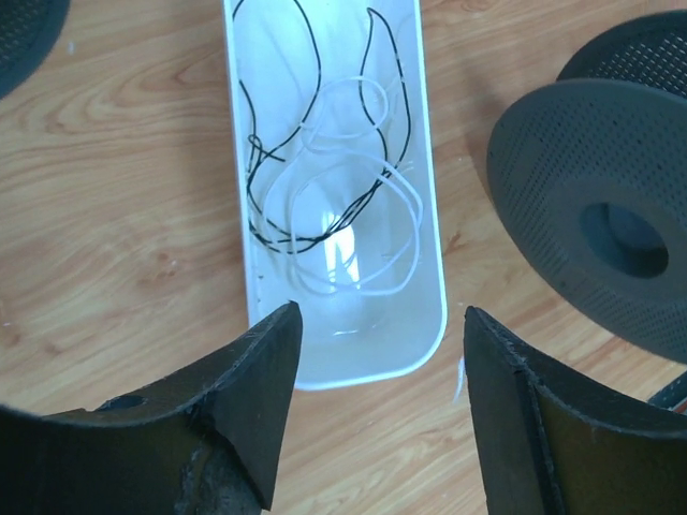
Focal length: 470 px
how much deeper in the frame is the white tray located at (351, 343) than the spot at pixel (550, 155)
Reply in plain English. Roughly 53 mm farther from the camera.
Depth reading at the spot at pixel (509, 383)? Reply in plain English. The spot at pixel (509, 383) sits about 93 mm away.
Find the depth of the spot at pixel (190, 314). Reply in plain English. 294 mm, roughly.
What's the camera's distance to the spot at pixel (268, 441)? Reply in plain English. About 112 mm from the camera.
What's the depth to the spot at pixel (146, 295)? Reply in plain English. 288 mm from the camera.
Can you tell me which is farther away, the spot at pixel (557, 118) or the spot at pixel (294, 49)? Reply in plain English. The spot at pixel (294, 49), I'd say.
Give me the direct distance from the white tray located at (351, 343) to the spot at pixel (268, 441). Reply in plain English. My estimate is 185 mm.
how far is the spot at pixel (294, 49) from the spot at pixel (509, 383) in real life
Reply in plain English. It comes to 275 mm.
